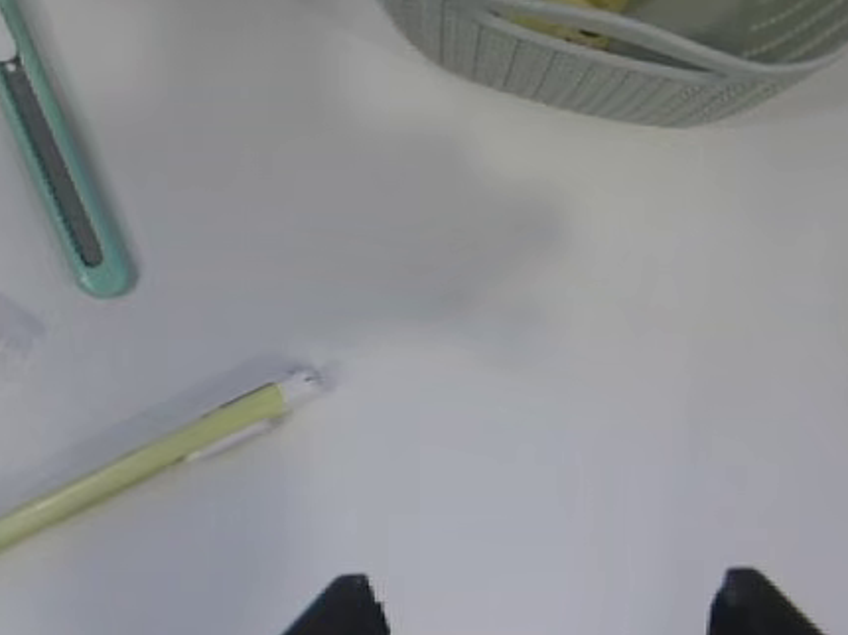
Q1. Does the yellow-green pen at [115, 478] appear somewhere other than right of the photo's centre?
A1. Yes.

Q2. Assuming x increases rightward, does the knife at [34, 127] have a larger x-coordinate than the image's centre pixel?
A2. No.

Q3. Would a sideways shift to the camera's right take the gripper away from or toward the yellow-green pen at [115, 478]?
A3. Away from.

Q4. Were the photo reflected across its vertical midline, where would the basket at [566, 70] end up, right or left?
A4. Left.

